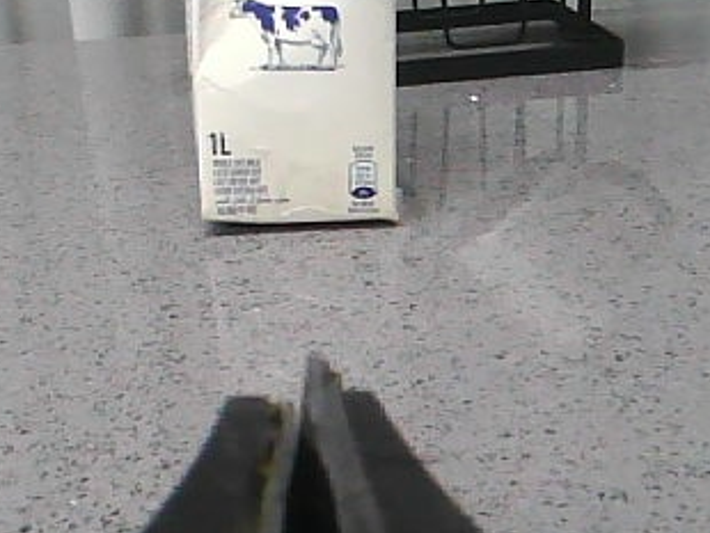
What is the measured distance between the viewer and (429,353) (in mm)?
332

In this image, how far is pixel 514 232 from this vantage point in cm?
41.2

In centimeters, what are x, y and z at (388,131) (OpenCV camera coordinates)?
(1.2, -4.9, 40.4)

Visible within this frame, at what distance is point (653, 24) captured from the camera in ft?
2.326

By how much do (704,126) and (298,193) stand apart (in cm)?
20.8

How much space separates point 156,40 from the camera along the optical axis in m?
0.743

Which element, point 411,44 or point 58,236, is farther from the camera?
point 411,44

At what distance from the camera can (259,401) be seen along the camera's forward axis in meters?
0.116

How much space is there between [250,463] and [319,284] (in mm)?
278

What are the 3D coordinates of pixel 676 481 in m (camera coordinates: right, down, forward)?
(0.075, 0.050, 0.272)

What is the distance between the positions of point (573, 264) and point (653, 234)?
0.038 m

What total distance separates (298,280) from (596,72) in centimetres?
29.3

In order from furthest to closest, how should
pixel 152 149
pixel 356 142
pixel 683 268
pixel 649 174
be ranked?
pixel 152 149 > pixel 649 174 > pixel 356 142 > pixel 683 268

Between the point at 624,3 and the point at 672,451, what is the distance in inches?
21.83

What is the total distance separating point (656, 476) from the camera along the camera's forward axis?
0.273 m

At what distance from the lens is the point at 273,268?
15.45 inches

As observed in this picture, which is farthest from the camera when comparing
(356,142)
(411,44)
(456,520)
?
(411,44)

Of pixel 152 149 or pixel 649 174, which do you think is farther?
pixel 152 149

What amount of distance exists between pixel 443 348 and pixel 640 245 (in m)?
0.101

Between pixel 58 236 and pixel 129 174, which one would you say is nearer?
pixel 58 236

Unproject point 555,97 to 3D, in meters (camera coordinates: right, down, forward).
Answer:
(0.101, -0.086, 0.568)

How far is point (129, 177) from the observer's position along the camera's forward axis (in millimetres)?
488

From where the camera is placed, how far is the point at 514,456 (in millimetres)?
283
